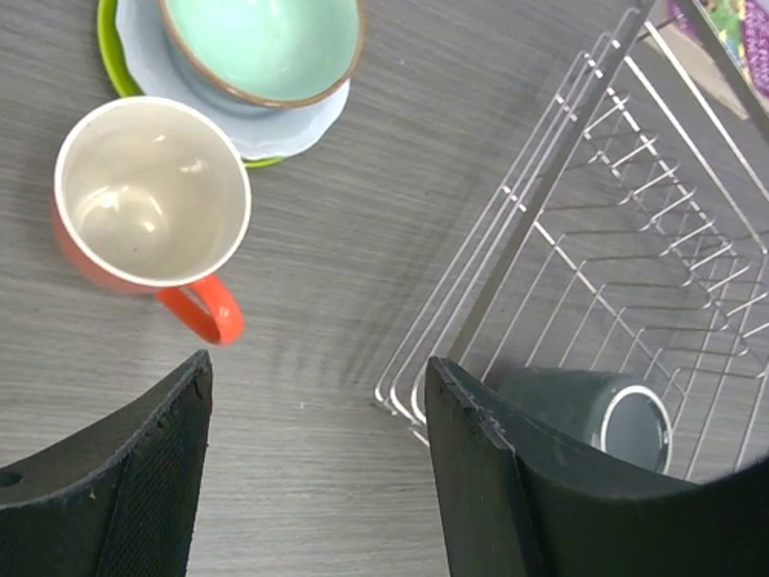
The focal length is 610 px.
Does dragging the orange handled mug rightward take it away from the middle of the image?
no
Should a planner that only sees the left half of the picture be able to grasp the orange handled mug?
yes
